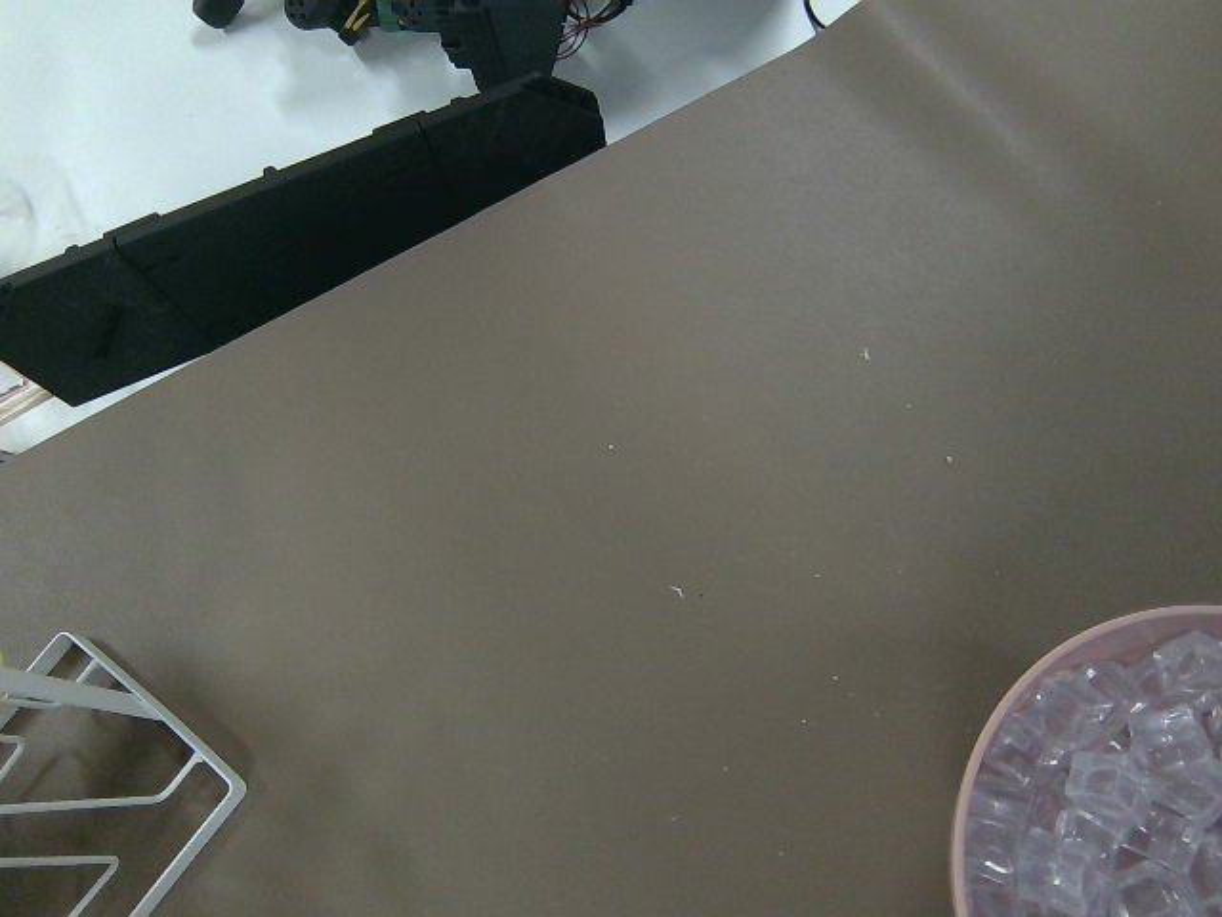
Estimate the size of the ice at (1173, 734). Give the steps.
Real size ≈ 2.8 cm
Opposite edges: (1130, 742), (1204, 730)
Size in pixels = √((1204 - 1130)² + (742 - 730)²) = 75 px
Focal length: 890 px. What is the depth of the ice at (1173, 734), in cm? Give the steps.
Distance = focal length · real size / size in pixels = 890 · 2.8 / 75 = 33.2 cm
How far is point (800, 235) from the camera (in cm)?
51.2
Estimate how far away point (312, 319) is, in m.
0.523
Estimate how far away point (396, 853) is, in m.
0.412
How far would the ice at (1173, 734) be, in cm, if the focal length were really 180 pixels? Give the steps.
Distance = focal length · real size / size in pixels = 180 · 2.8 / 75 = 6.7 cm
